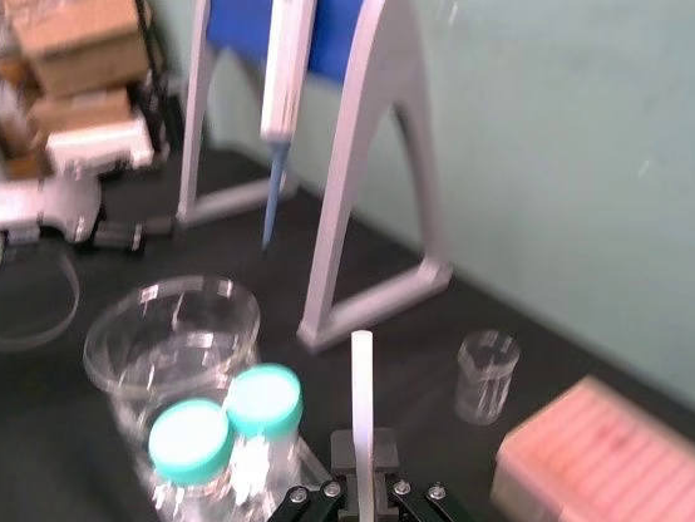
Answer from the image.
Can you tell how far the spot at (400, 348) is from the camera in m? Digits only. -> 0.418
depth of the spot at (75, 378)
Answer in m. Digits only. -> 0.394
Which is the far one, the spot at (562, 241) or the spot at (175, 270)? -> spot at (562, 241)
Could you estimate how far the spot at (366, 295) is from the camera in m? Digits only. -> 0.455
